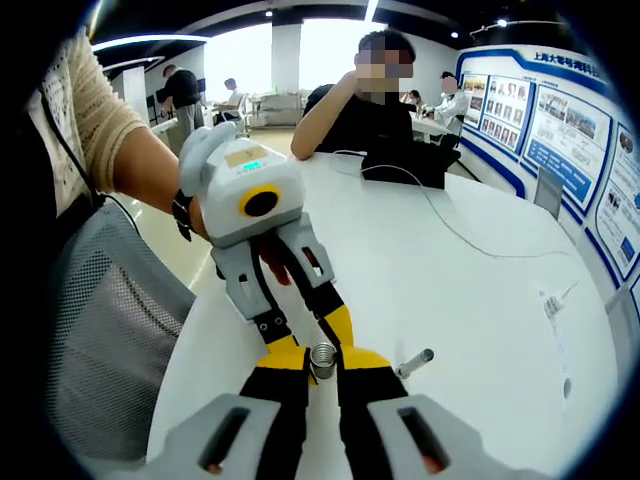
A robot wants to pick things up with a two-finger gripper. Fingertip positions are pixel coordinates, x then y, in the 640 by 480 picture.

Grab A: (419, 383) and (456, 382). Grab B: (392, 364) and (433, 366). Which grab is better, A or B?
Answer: B

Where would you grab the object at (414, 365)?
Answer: [[400, 355], [425, 375]]

